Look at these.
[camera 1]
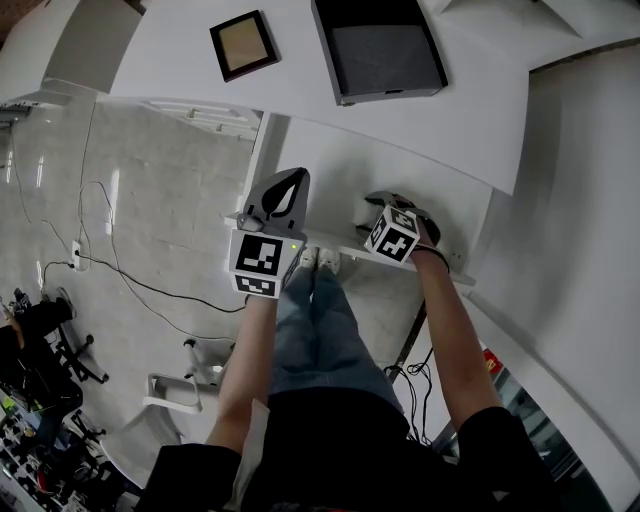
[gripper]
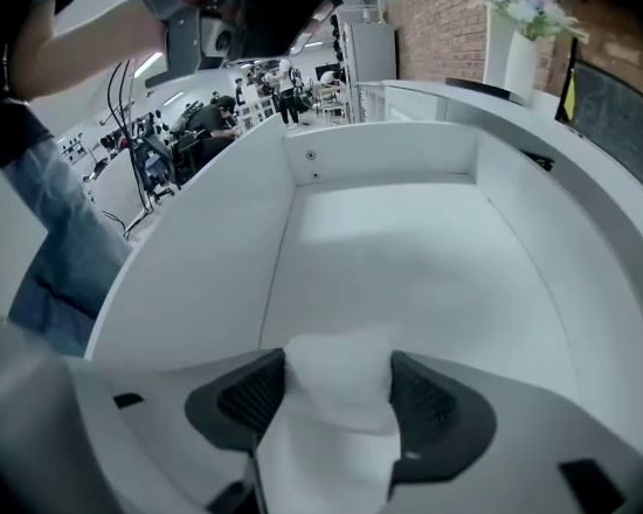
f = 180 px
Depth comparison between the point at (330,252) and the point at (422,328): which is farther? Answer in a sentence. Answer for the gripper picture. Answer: Of the pair the point at (330,252) and the point at (422,328), the one farther out is the point at (330,252).
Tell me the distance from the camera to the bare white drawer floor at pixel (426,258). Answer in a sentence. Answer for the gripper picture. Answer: The estimated depth of the bare white drawer floor at pixel (426,258) from the camera is 15.4 cm.
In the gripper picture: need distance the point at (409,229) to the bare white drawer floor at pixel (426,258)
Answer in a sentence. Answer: The real-world distance between the point at (409,229) and the bare white drawer floor at pixel (426,258) is approximately 4.1 cm.
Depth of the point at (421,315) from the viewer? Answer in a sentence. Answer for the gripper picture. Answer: The z-distance from the camera to the point at (421,315) is 12.4 cm.
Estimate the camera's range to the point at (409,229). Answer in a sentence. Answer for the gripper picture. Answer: Along the camera's viewing axis, the point at (409,229) is 17.9 cm out.
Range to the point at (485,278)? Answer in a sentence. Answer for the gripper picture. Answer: The z-distance from the camera to the point at (485,278) is 12.6 cm.
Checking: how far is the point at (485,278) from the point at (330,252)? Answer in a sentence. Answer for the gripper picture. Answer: Taking depth into account, the point at (485,278) and the point at (330,252) are 15.7 cm apart.
